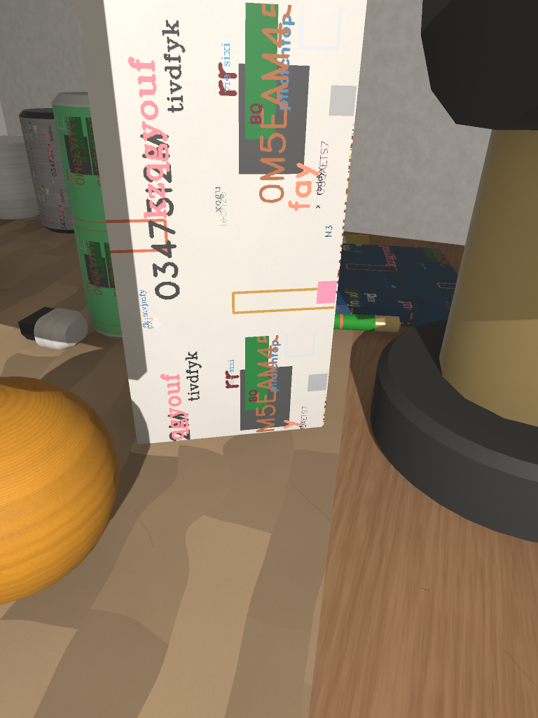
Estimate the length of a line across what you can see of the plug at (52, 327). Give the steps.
Physical size ≈ 2.5 cm
Edge pixels: (49, 348), (56, 308)
Size in the image = √((56 − 49)² + (348 − 308)²) = 41 px
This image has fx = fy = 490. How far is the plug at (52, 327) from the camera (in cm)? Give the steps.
Distance from the camera = focal length × physical size / size in the image = 490 × 2.5 / 41 = 29.9 cm
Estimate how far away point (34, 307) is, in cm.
34.2
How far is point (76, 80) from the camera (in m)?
4.009
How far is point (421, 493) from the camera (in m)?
0.200
